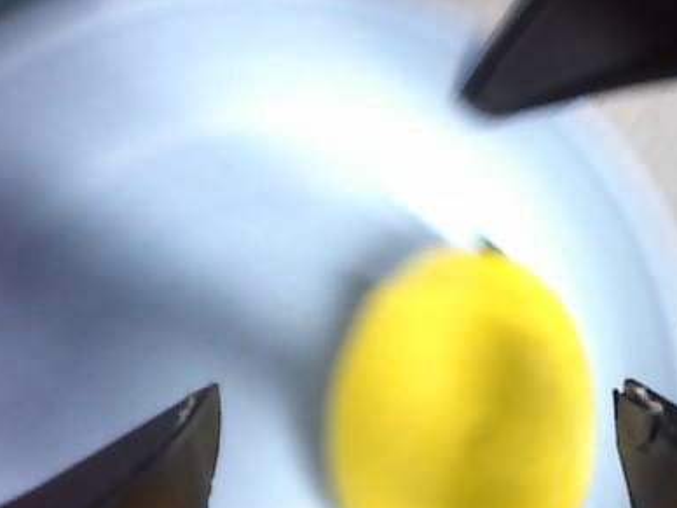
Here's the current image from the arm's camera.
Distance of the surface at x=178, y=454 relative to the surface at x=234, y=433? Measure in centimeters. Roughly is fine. 15
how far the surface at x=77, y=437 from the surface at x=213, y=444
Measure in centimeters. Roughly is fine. 14
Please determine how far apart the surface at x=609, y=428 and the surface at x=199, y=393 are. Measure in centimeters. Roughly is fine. 18
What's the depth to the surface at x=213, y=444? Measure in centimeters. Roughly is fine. 13
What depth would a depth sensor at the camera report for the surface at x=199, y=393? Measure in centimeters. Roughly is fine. 13
